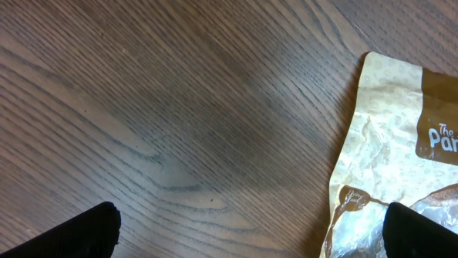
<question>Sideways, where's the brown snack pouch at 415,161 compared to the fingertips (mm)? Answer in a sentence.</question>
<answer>The arm's lateral step to align the jaws with the brown snack pouch at 415,161 is 134mm to the right.</answer>
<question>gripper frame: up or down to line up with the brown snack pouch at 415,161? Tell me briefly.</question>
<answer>Move the gripper down.</answer>
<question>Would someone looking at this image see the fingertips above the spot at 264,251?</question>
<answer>Yes.</answer>
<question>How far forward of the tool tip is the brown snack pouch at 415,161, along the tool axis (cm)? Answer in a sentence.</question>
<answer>Projected onto the approach axis, the distance from the fingertips to the brown snack pouch at 415,161 comes to 9.6cm.</answer>
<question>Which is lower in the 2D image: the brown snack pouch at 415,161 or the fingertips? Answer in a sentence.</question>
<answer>In the 2D image, the fingertips appear lower than the brown snack pouch at 415,161.</answer>
